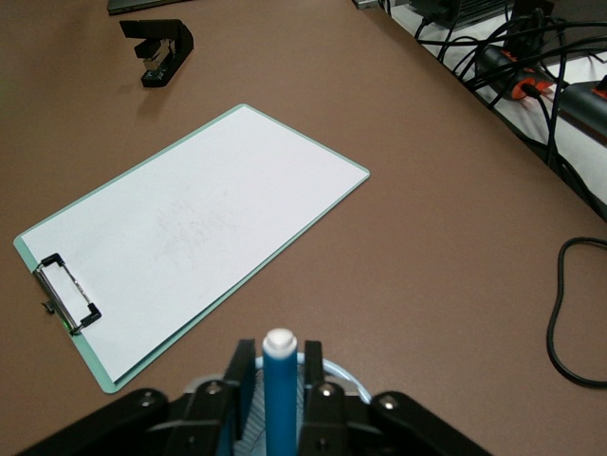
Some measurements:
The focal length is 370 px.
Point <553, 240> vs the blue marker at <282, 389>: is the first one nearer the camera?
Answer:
no
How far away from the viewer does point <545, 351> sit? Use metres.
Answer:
~0.262 metres
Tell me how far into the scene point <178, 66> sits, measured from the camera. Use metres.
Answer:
~0.585 metres
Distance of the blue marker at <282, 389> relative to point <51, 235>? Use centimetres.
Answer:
~33.6 centimetres
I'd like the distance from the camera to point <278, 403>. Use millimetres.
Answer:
~156 millimetres
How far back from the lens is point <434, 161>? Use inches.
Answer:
~15.6 inches
